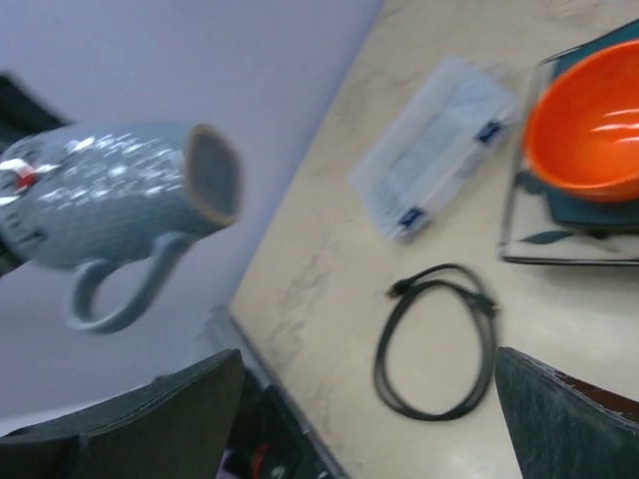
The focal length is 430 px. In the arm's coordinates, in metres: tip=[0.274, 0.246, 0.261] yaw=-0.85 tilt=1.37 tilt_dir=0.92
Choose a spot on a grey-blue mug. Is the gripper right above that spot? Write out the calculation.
Grey-blue mug: pixel (107, 195)
Going straight down, the gripper lands at: (615, 428)
Error right in the image ~ -0.068 m
Error up in the image ~ 0.062 m
Image right, in the arm's axes = (cos(yaw), sin(yaw)) = (cos(-0.85), sin(-0.85)) = (0.660, -0.751)
Image up, in the arm's axes = (-sin(yaw), cos(yaw)) = (0.751, 0.660)
Move = error right * image right + error up * image up = -0.068 * (0.660, -0.751) + 0.062 * (0.751, 0.660) = (0.002, 0.092) m
New position = tip + move = (0.274, 0.246) + (0.002, 0.092) = (0.276, 0.338) m
Length of the move = sqrt(0.002**2 + 0.092**2) = 0.092 m
Lined up (within 0.02 m)? 0.092 >= 0.02, so no
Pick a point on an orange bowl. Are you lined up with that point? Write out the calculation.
Orange bowl: pixel (621, 125)
Going straight down, the gripper lands at: (615, 428)
Error right in the image ~ 0.082 m
Error up in the image ~ 0.178 m
Image right, in the arm's axes = (cos(yaw), sin(yaw)) = (cos(-0.85), sin(-0.85)) = (0.660, -0.751)
Image up, in the arm's axes = (-sin(yaw), cos(yaw)) = (0.751, 0.660)
Move = error right * image right + error up * image up = 0.082 * (0.660, -0.751) + 0.178 * (0.751, 0.660) = (0.188, 0.056) m
New position = tip + move = (0.274, 0.246) + (0.188, 0.056) = (0.462, 0.302) m
Length of the move = sqrt(0.188**2 + 0.056**2) = 0.196 m
Lined up (within 0.02 m)? 0.196 >= 0.02, so no
